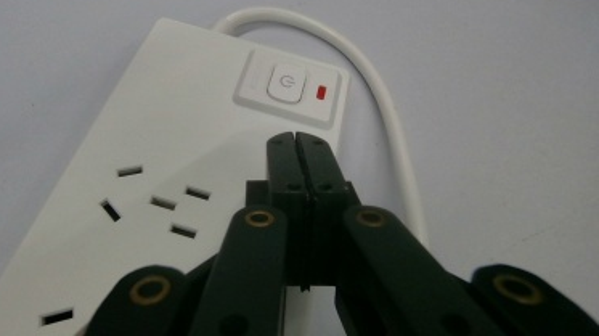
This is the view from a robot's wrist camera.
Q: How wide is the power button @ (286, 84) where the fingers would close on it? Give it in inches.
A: 0.5 in
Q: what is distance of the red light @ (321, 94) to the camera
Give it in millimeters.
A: 135 mm
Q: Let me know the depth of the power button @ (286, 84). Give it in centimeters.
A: 13.4 cm
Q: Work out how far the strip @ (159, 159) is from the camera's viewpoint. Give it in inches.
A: 4.6 in
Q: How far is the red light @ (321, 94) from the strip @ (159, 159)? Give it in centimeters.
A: 6.5 cm
